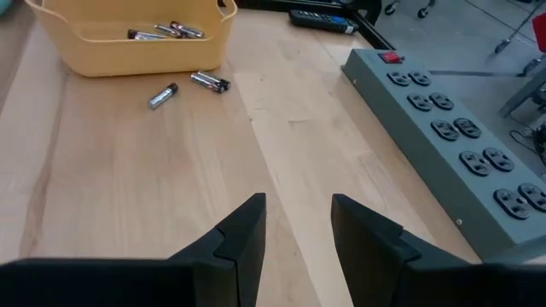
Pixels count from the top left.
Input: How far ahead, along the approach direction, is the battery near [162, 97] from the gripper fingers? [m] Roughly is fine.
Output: 0.21 m
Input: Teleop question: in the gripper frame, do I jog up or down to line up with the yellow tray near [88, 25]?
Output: Up
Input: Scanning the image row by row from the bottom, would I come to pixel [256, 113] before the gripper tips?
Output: No
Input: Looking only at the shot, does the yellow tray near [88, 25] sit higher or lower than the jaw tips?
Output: Higher
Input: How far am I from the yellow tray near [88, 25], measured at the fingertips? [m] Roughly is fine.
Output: 0.40 m
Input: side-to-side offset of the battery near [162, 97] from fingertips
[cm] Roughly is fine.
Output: Left: 14 cm
